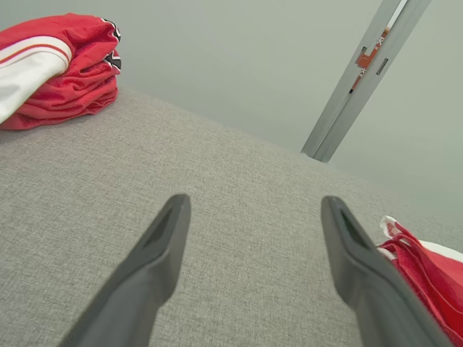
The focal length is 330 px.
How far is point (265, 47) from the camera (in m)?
0.664
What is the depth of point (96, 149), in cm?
29.2
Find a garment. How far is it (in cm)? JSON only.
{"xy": [33, 77], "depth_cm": 26.1}
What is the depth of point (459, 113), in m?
0.705
